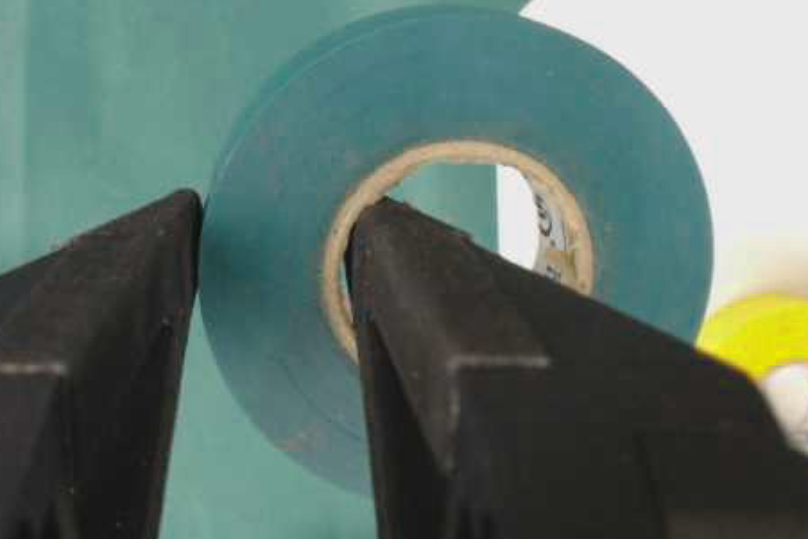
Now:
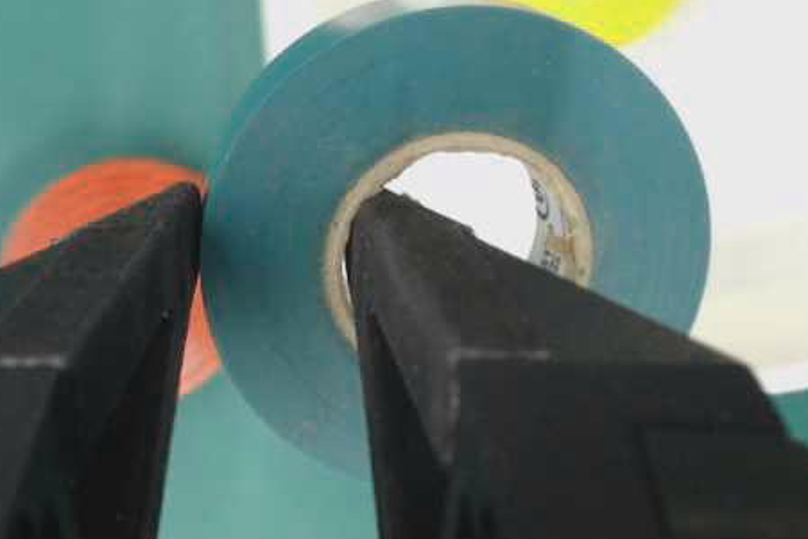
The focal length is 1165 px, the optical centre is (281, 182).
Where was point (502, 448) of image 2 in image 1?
on the gripper
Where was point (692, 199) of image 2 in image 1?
moved
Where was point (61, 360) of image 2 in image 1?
on the gripper
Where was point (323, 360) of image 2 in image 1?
moved
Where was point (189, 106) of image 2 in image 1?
hidden
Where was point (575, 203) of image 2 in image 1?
moved
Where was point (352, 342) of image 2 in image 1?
moved
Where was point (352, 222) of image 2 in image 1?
moved
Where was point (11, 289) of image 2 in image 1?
on the gripper
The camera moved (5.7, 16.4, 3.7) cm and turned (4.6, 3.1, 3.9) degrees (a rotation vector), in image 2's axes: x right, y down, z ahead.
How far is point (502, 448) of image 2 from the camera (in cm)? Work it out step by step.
In image 1: it moves with the camera, so can't triangulate
Depth by eye ~ 8.0 cm
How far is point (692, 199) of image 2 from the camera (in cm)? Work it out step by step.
In image 1: it moved, so can't triangulate
Depth by eye ~ 15.0 cm
